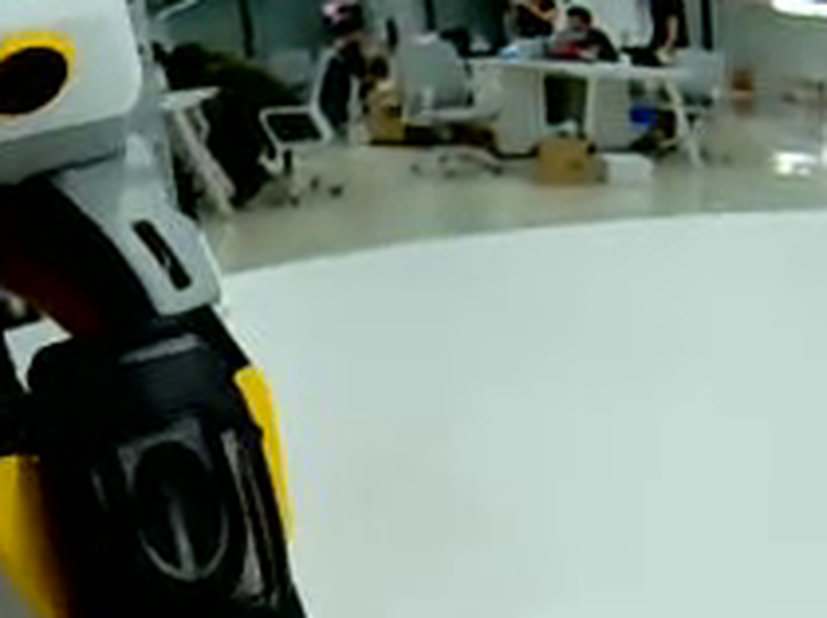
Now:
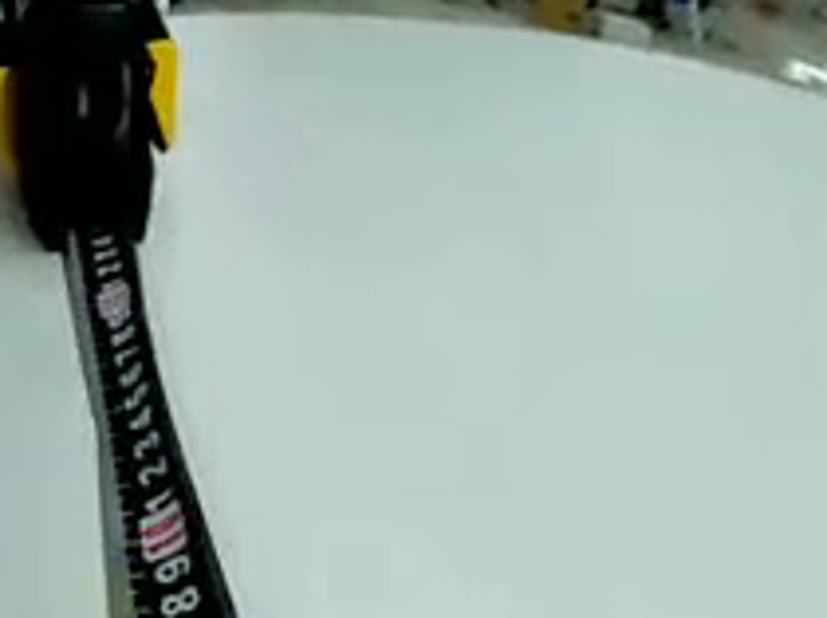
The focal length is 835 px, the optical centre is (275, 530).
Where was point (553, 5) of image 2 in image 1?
[554, 158]
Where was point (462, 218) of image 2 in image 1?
[735, 578]
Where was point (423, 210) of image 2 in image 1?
[683, 577]
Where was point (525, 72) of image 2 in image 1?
[657, 284]
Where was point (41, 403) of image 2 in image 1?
out of view
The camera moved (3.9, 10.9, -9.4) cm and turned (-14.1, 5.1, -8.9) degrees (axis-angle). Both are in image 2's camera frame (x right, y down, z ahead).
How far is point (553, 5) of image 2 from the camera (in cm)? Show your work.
In image 1: (554, 158)
Lens distortion: too large to triangulate
Depth by eye ≈ 362.8 cm
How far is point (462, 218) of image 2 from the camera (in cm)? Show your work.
In image 1: (735, 578)
Lens distortion: too large to triangulate
Depth by eye ≈ 32.7 cm
